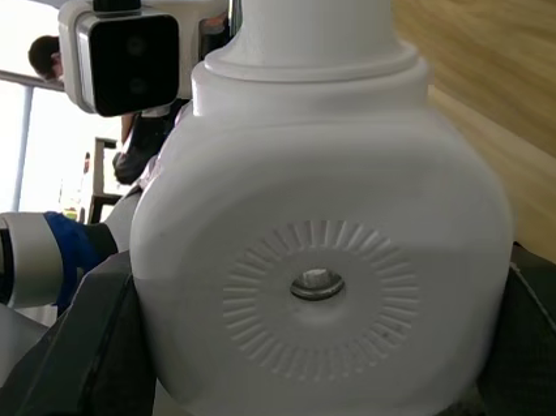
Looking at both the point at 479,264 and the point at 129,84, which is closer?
the point at 479,264

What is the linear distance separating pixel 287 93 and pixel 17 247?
0.995 ft

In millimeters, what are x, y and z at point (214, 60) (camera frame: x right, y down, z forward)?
(-10, -22, 77)

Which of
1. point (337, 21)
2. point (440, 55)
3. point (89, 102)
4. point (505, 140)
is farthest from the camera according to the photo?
point (440, 55)

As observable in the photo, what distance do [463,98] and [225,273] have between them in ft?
1.157

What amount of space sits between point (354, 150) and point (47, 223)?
31.5 centimetres

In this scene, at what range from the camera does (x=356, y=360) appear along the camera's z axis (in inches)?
3.33

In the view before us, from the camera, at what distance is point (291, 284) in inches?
3.24

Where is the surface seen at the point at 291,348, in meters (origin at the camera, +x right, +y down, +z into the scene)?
(0.002, 0.023, 0.083)

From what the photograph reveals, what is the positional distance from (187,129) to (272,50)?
17 millimetres

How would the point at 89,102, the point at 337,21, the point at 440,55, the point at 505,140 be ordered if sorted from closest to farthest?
the point at 337,21
the point at 89,102
the point at 505,140
the point at 440,55

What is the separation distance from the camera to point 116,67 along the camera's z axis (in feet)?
0.735

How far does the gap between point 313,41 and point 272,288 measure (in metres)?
0.036

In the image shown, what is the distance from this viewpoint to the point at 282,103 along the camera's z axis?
7.1cm

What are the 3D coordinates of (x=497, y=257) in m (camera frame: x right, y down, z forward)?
(0.032, 0.007, 0.075)

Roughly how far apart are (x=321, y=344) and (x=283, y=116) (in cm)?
3.7

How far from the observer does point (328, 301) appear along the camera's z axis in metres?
0.081

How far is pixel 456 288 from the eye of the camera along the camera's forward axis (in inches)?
3.04

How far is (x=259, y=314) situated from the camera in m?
0.079

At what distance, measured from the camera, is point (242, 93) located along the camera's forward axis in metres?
0.073

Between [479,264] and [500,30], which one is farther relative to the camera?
[500,30]

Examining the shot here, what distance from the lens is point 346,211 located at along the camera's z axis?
72 millimetres

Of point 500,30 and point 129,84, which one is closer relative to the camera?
point 129,84
